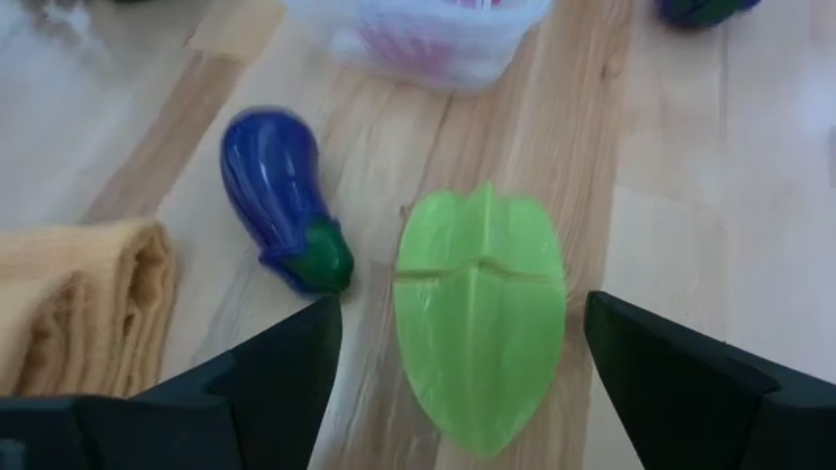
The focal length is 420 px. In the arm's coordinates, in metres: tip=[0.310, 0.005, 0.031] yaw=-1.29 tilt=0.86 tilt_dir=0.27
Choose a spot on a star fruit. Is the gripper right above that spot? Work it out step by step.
Star fruit: pixel (480, 313)
Where the gripper would land: (461, 314)
Offset right in the picture ≈ 0.005 m
Offset up in the picture ≈ 0.001 m
Picture right, in the arm's axes = (cos(yaw), sin(yaw)) = (cos(-1.29), sin(-1.29)) = (0.277, -0.961)
Picture up, in the arm's axes = (-sin(yaw), cos(yaw)) = (0.961, 0.277)
Move = offset right × picture right + offset up × picture up = 0.005 × (0.277, -0.961) + 0.001 × (0.961, 0.277) = (0.002, -0.005) m
Target = tip + move = (0.310, 0.005) + (0.002, -0.005) = (0.312, 0.000) m
Distance to move = √(0.002² + (-0.005)²) = 0.005 m
Lined up (within 0.02 m)? 0.005 < 0.02, so yes
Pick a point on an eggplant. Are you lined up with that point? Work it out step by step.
Eggplant: pixel (281, 196)
Where the gripper would land: (461, 314)
Offset right in the picture ≈ -0.057 m
Offset up in the picture ≈ 0.045 m
Picture right, in the arm's axes = (cos(yaw), sin(yaw)) = (cos(-1.29), sin(-1.29)) = (0.277, -0.961)
Picture up, in the arm's axes = (-sin(yaw), cos(yaw)) = (0.961, 0.277)
Move = offset right × picture right + offset up × picture up = -0.057 × (0.277, -0.961) + 0.045 × (0.961, 0.277) = (0.027, 0.067) m
Target = tip + move = (0.310, 0.005) + (0.027, 0.067) = (0.337, 0.072) m
Distance to move = √(0.027² + 0.067²) = 0.072 m
Lined up (within 0.02 m)? 0.072 ≥ 0.02, so no
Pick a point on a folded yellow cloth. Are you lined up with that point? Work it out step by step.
Folded yellow cloth: pixel (79, 300)
Where the gripper would land: (461, 314)
Offset right in the picture ≈ -0.112 m
Offset up in the picture ≈ 0.008 m
Picture right, in the arm's axes = (cos(yaw), sin(yaw)) = (cos(-1.29), sin(-1.29)) = (0.277, -0.961)
Picture up, in the arm's axes = (-sin(yaw), cos(yaw)) = (0.961, 0.277)
Move = offset right × picture right + offset up × picture up = -0.112 × (0.277, -0.961) + 0.008 × (0.961, 0.277) = (-0.023, 0.110) m
Target = tip + move = (0.310, 0.005) + (-0.023, 0.110) = (0.287, 0.115) m
Distance to move = √((-0.023)² + 0.110²) = 0.112 m
Lined up (within 0.02 m)? 0.112 ≥ 0.02, so no
